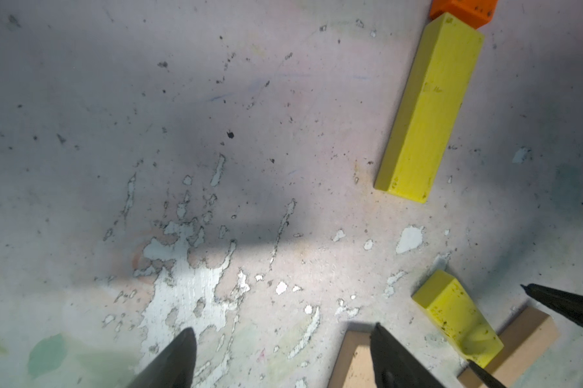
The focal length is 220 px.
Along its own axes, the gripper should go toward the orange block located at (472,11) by 9.7 cm right and 12.1 cm up.
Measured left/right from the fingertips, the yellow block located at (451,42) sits 8.7 cm right.
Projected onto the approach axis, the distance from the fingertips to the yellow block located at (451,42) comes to 7.5 cm.
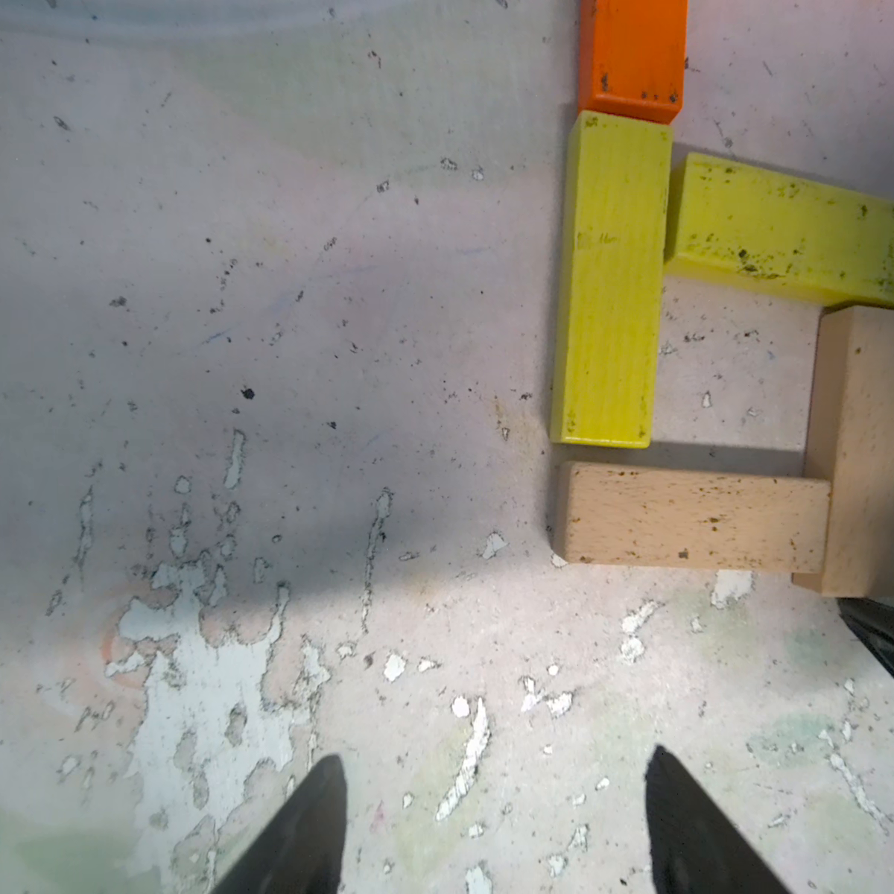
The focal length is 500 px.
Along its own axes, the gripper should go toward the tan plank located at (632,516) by 4.2 cm right and 0.8 cm up.
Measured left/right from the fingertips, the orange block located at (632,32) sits 3.9 cm right.
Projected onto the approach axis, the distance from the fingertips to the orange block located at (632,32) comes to 11.8 cm.
